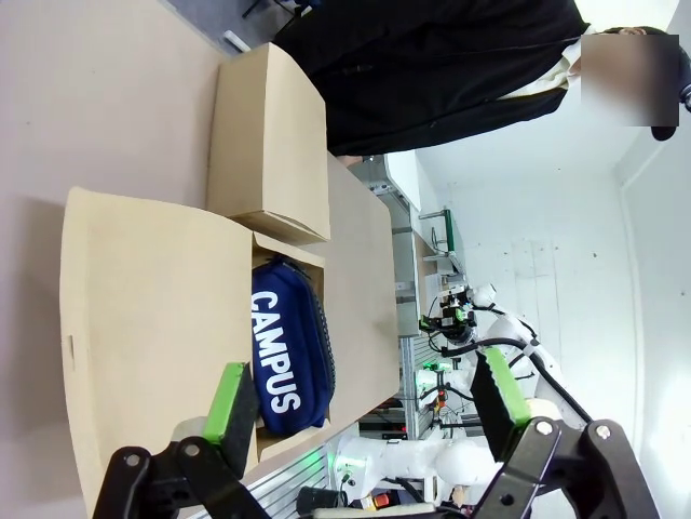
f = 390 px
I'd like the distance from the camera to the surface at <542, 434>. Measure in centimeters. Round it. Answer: 8 centimeters
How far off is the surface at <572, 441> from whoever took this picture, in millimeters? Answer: 86 millimeters
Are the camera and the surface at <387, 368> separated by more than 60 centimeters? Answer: yes
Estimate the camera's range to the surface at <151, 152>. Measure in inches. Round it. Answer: 15 inches
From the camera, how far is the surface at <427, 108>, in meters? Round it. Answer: 0.74 meters
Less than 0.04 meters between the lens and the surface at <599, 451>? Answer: no
